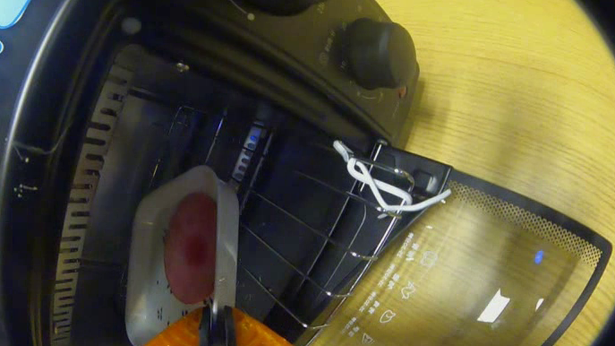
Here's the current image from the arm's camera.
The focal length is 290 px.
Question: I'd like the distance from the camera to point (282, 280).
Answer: ~6.8 in

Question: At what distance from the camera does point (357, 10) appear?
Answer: ~4.3 in

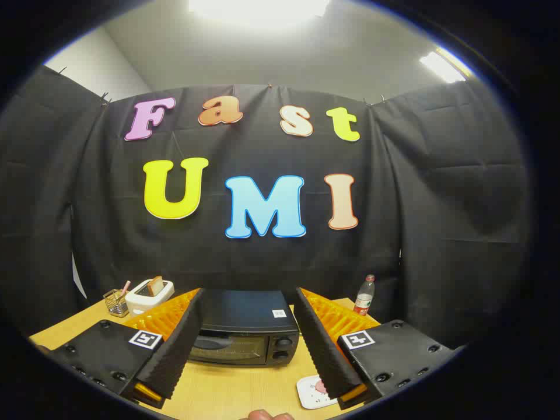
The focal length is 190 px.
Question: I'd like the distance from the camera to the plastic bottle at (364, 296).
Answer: ~22.7 in

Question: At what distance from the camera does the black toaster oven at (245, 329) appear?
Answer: ~12.6 in

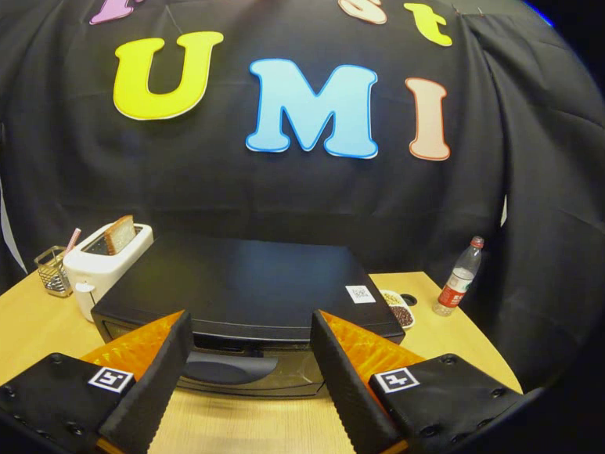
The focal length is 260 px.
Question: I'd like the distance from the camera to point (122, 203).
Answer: ~23.0 in

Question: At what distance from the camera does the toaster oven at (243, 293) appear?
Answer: ~10.9 in

